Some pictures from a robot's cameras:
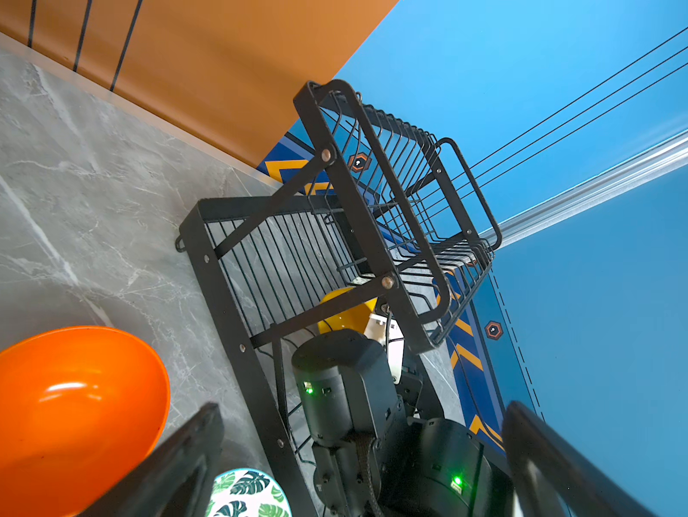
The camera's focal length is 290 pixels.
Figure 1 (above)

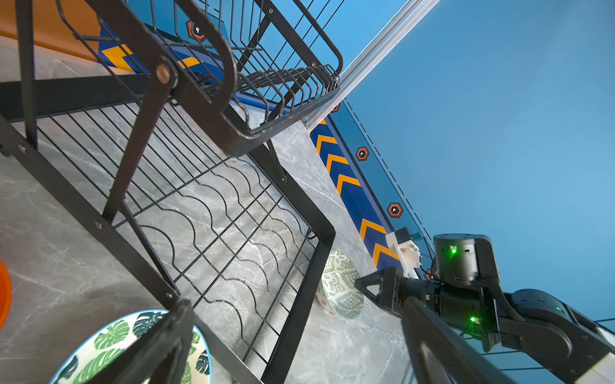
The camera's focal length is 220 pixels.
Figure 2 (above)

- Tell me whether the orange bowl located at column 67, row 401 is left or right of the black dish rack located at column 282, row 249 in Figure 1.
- left
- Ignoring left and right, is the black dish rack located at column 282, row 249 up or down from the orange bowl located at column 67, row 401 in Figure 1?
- up
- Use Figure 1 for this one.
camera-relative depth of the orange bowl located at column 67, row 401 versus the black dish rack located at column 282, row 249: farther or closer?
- closer
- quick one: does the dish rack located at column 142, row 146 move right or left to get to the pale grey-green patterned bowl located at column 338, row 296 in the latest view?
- right
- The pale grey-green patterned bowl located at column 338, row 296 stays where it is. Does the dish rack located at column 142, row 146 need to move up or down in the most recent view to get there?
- down
